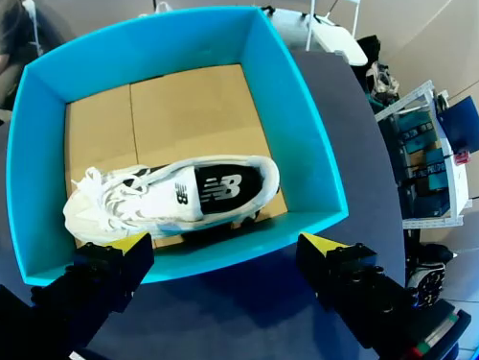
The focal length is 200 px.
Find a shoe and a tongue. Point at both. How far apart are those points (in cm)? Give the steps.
Shoe: at (195, 194), depth ≈ 18.7 cm
Tongue: at (171, 199), depth ≈ 19.0 cm
Gap across the image ≈ 2.5 cm
Depth gap = 19.0 - 18.7 = 0.3 cm
Distance = sqrt(gap across the image^2 + depth gap^2) = sqrt(2.5^2 + 0.3^2) = 2.5 cm
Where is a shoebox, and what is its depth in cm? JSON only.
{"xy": [119, 56], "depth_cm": 24.6}
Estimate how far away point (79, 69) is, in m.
0.232
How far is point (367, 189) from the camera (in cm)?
34.3
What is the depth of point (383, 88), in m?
1.173
